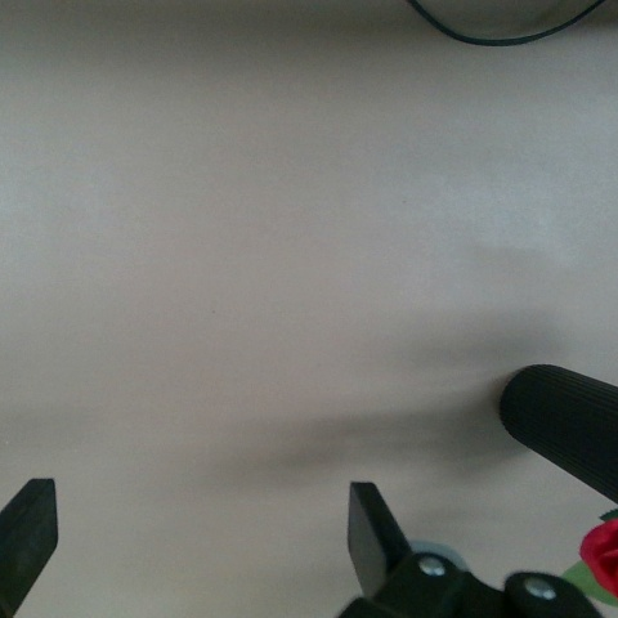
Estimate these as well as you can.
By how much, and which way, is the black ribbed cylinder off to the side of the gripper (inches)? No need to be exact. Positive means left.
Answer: -12
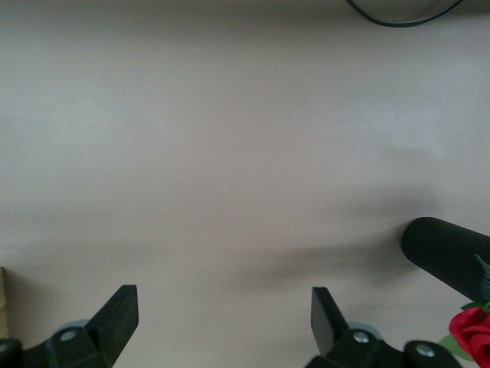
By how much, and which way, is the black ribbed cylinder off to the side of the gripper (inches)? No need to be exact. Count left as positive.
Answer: -12
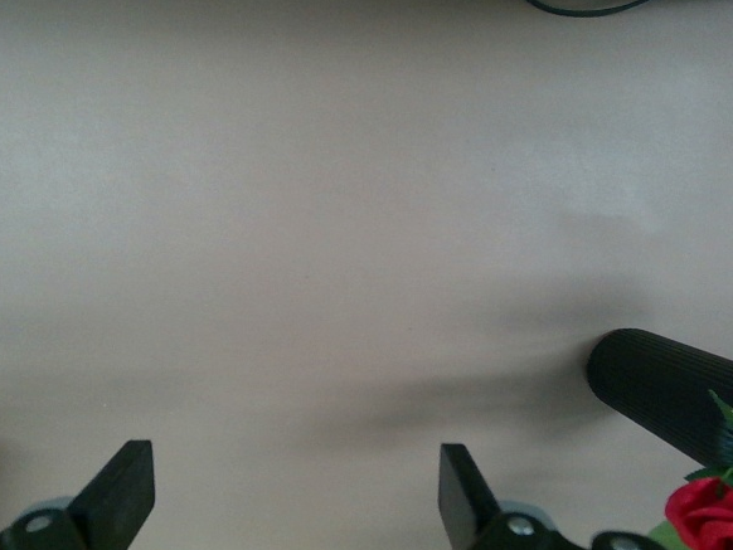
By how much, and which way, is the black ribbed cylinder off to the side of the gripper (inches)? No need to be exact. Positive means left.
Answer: -12
